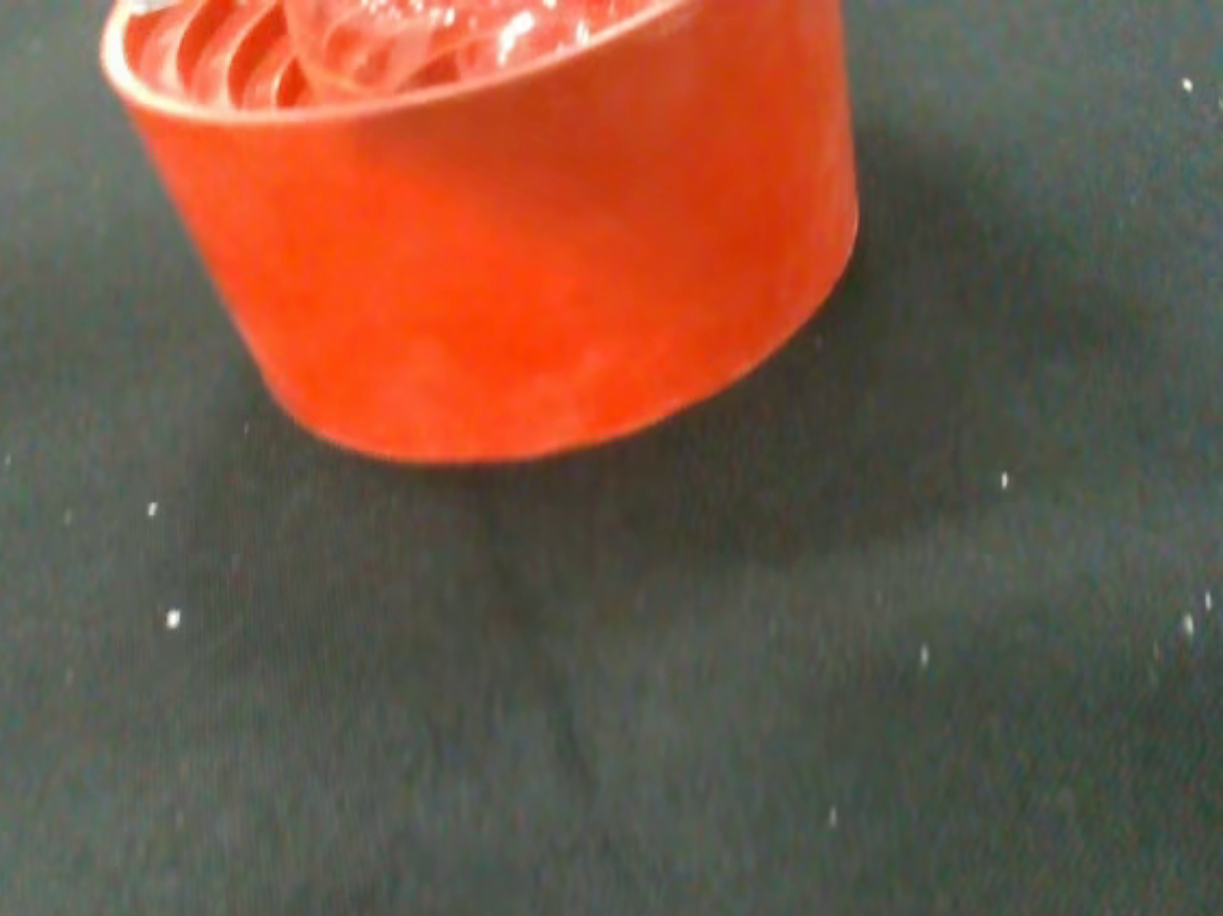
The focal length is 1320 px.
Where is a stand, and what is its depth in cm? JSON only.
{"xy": [509, 237], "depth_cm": 14.9}
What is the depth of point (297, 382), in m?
0.178
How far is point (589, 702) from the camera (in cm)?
14.0
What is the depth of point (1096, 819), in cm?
11.8
